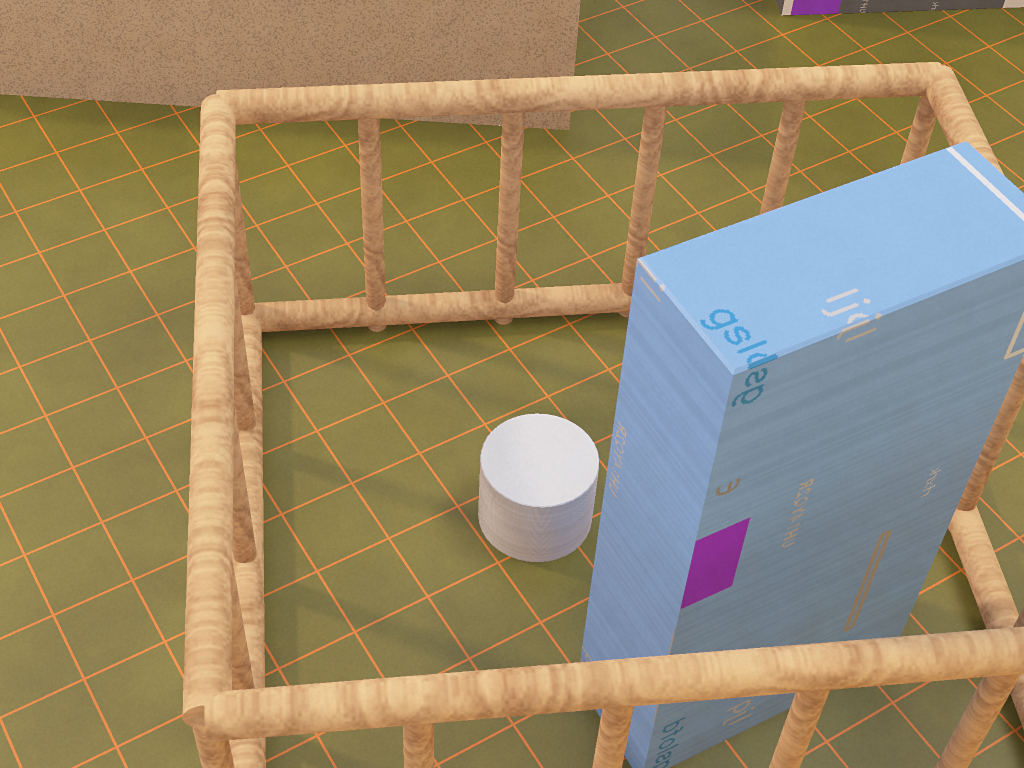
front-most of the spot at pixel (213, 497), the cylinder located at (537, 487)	The spot at pixel (213, 497)
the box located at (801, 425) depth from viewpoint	34.7 centimeters
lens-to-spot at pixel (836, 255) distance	34.1 centimeters
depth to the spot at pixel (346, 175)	63.2 centimeters
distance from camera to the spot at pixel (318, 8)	61.6 centimeters
